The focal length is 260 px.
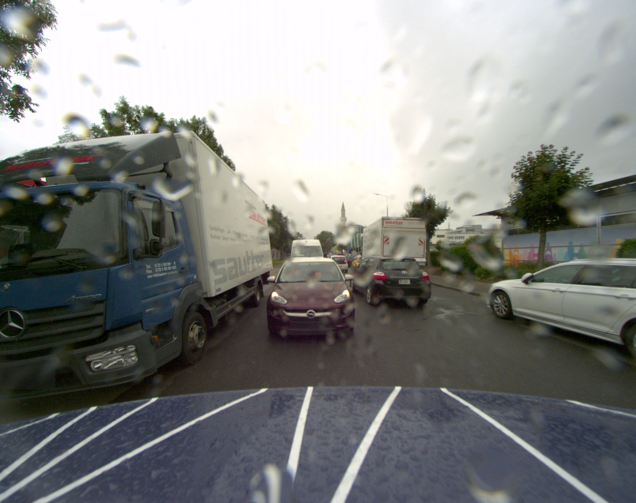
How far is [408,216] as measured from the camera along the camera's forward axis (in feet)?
79.3

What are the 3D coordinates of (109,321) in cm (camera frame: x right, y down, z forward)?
(-198, 66, 239)

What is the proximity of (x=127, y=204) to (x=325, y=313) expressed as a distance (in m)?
3.36

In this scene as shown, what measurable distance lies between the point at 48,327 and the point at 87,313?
1.06ft

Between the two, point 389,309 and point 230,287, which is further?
point 389,309

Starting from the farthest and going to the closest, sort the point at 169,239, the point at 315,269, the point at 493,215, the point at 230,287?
1. the point at 493,215
2. the point at 315,269
3. the point at 230,287
4. the point at 169,239

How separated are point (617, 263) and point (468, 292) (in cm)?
431

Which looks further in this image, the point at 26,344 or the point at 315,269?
the point at 315,269

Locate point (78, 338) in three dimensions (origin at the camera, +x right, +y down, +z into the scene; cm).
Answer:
(-222, 81, 233)

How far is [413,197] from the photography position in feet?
78.9

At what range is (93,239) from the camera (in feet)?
12.8

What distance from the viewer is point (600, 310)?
4071 millimetres

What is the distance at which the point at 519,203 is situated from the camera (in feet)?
42.9

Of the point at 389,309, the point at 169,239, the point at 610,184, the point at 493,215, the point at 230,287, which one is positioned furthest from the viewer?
the point at 493,215

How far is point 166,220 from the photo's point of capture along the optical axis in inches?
147

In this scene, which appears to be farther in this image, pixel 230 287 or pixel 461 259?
pixel 461 259

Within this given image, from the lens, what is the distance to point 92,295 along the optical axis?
2.40m

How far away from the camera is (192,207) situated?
13.4 feet

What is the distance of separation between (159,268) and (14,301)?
4.00 ft

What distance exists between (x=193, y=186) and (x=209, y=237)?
2.79 ft

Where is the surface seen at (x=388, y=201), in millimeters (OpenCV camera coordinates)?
(8234, -5834, 30888)

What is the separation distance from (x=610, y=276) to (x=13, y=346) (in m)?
7.55

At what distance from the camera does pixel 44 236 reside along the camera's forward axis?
379 centimetres
